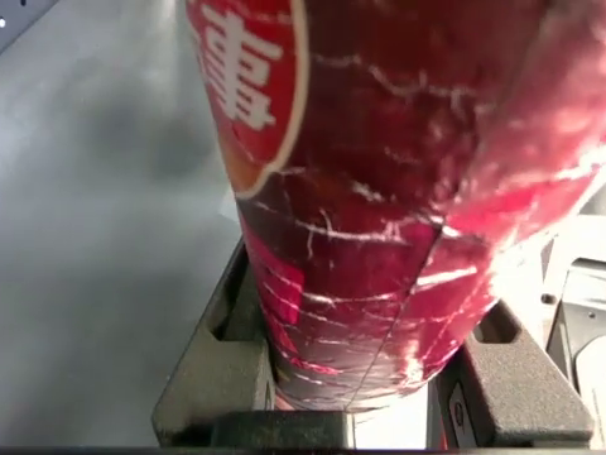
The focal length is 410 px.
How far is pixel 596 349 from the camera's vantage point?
0.33 m

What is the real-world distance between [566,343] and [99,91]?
1.297 ft

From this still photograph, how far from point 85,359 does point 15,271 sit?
5.8 centimetres

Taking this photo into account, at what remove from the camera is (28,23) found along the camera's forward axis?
0.859 ft

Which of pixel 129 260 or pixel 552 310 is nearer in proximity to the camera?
pixel 129 260

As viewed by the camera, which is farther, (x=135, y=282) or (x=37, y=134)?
(x=37, y=134)

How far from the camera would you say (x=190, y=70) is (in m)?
0.28

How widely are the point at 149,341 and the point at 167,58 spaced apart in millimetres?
205

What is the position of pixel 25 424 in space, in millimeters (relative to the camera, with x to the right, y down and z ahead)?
(-104, 74, 155)

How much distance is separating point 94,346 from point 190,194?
0.287 feet

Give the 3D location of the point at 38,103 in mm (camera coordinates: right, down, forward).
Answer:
(-160, -75, 254)

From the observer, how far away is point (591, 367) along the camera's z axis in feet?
1.04

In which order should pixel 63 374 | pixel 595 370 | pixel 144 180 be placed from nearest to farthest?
pixel 63 374, pixel 144 180, pixel 595 370

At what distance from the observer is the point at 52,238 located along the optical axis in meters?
0.20

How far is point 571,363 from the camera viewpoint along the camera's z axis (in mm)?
319

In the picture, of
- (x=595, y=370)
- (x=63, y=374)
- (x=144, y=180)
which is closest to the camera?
(x=63, y=374)

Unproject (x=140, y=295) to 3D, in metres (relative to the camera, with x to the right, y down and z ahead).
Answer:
(-0.073, 0.030, 0.186)

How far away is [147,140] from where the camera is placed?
244 mm

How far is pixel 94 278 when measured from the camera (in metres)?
0.19

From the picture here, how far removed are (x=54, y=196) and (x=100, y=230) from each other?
0.04m

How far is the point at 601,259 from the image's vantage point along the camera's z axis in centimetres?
36.5

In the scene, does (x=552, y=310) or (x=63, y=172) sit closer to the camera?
(x=63, y=172)

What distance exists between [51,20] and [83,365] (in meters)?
0.23
